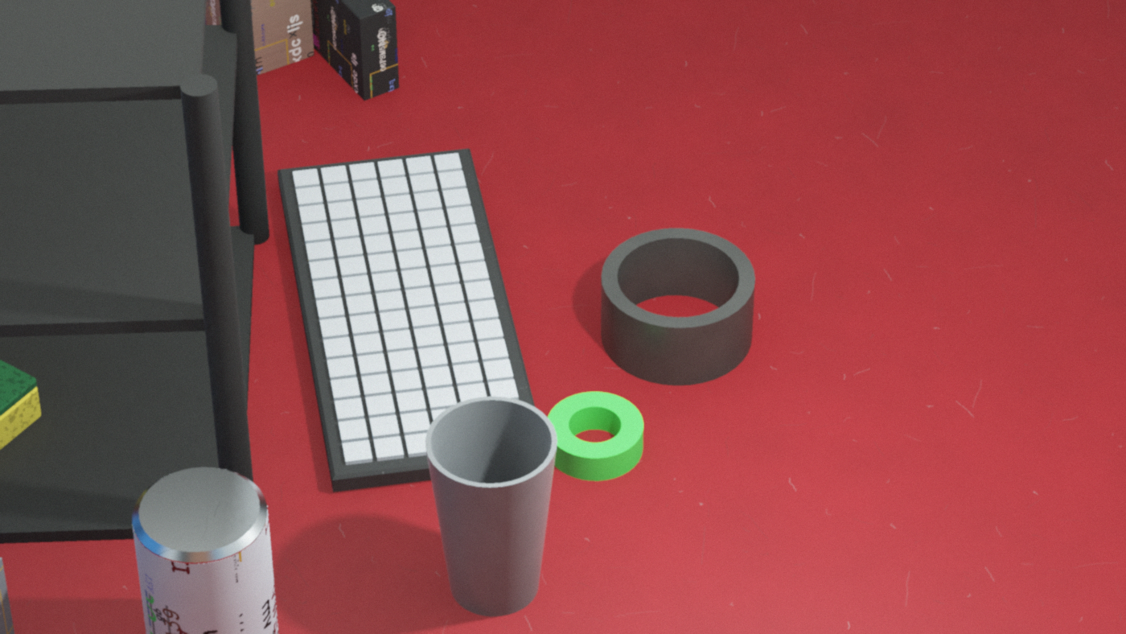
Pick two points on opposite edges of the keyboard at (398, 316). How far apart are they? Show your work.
Real span ≈ 13.0 cm
Edges: (304, 333), (506, 297)
Span in the image = √((506 - 304)² + (333 - 297)²) = 205 px
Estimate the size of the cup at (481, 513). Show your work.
Real span ≈ 12.7 cm
Edges: (469, 610), (497, 396)
Span in the image = √((497 - 469)² + (610 - 396)²) = 216 px
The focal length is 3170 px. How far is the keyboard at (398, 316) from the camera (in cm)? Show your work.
Depth = focal length · real span / span in the image = 3170 · 13.0 / 205 = 201.0 cm
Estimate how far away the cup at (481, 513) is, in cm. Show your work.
Depth = focal length · real span / span in the image = 3170 · 12.7 / 216 = 186.4 cm
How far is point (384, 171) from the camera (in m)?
2.106
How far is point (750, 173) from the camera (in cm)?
213.1
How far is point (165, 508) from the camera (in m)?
1.735
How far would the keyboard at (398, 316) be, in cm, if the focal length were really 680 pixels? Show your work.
Depth = focal length · real span / span in the image = 680 · 13.0 / 205 = 43.1 cm
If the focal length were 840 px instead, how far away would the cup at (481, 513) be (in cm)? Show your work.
Depth = focal length · real span / span in the image = 840 · 12.7 / 216 = 49.4 cm
